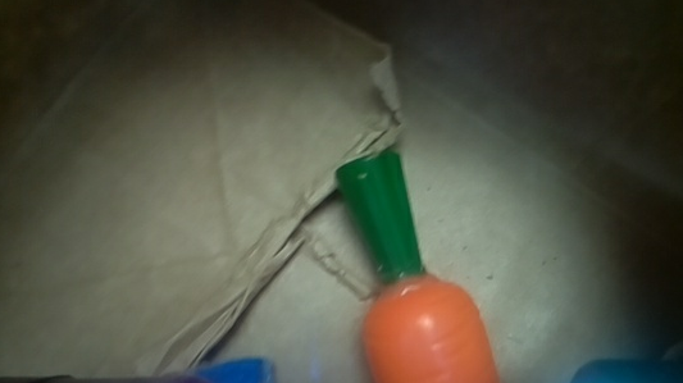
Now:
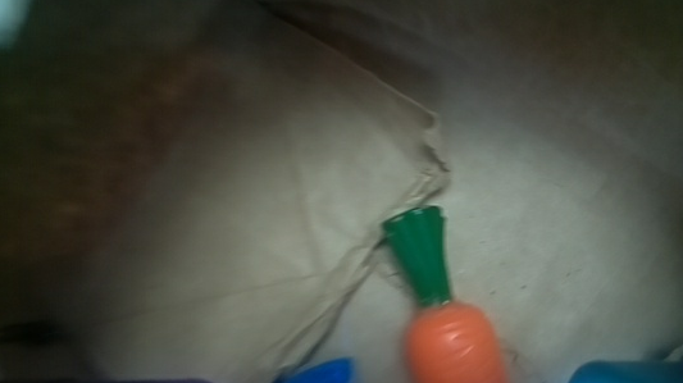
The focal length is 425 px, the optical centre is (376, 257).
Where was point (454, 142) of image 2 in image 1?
[409, 99]
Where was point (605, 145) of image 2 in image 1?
[588, 110]
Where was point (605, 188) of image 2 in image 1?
[587, 162]
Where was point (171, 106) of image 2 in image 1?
[66, 41]
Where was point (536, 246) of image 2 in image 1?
[506, 227]
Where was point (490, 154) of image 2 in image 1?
[452, 115]
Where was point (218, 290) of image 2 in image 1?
[99, 268]
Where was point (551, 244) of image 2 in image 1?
[524, 225]
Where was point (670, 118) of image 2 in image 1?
[664, 76]
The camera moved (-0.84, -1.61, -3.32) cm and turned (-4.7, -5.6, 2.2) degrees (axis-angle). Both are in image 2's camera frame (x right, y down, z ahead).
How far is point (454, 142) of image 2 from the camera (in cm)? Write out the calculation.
Same point in image 1: (409, 99)
Lens distortion: small
Corrected for the turn = (409, 99) rotated by (4.7, 5.6, -2.2) degrees = (446, 54)
Parallax in y = 54 - 142 = -88 px
Pixels from centre = 54 - 257 = -203 px
Depth = (focal length · move down - pixels from centre · move ahead) / parallax = (425 · (-1.61) - (-203) · (-3.32)) / (-88) = (-684.25 - 673.96) / (-88) = -1358.21 / (-88) = 15.4 cm
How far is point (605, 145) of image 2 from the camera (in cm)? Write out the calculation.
Same point in image 1: (588, 110)
Lens distortion: small
Corrected for the turn = (588, 110) rotated by (4.7, 5.6, -2.2) degrees = (644, 50)
Parallax in y = 50 - 145 = -95 px
Pixels from centre = 50 - 257 = -207 px
Depth = (focal length · move down - pixels from centre · move ahead) / parallax = (425 · (-1.61) - (-207) · (-3.32)) / (-95) = (-684.25 - 687.24) / (-95) = -1371.49 / (-95) = 14.4 cm
